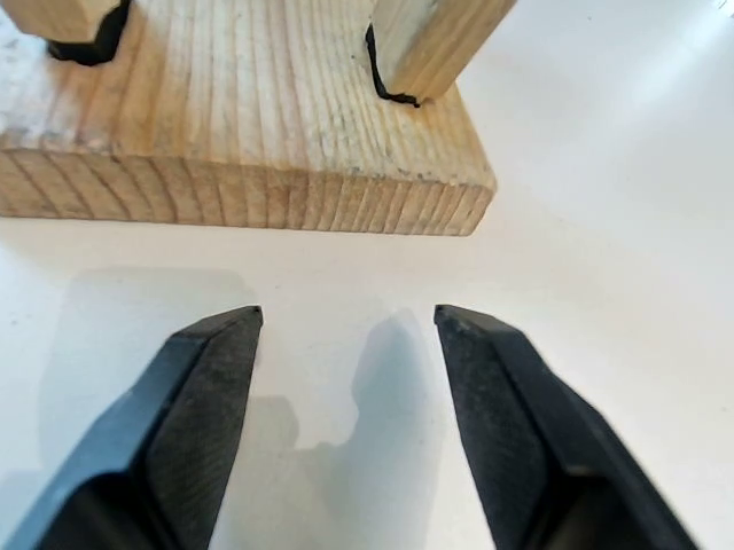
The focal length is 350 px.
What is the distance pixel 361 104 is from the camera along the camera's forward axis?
127 mm

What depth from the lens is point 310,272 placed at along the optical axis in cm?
12.4

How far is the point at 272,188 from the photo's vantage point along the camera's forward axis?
111mm

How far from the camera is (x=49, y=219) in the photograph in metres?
0.11

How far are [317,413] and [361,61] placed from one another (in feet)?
0.44

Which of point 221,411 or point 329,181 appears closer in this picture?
point 221,411

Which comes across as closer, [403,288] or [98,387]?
[98,387]

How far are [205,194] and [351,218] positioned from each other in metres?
0.05

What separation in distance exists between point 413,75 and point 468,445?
12.0cm

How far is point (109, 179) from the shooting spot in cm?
10.0

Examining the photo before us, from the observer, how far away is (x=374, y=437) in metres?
0.10

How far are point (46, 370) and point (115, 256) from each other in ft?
0.12

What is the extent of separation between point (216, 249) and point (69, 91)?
0.06 metres

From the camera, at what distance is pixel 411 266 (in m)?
0.14

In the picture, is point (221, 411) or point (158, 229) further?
point (158, 229)

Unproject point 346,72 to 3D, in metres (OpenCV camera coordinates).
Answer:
(-0.006, -0.085, 0.134)

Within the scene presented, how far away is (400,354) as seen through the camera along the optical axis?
4.60 inches

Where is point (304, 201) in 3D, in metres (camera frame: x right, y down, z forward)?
(-0.020, -0.032, 0.118)

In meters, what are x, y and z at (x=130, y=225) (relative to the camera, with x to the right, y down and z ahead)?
(-0.077, -0.023, 0.116)

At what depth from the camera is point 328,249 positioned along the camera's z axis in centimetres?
13.0

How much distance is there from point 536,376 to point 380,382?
5.6cm
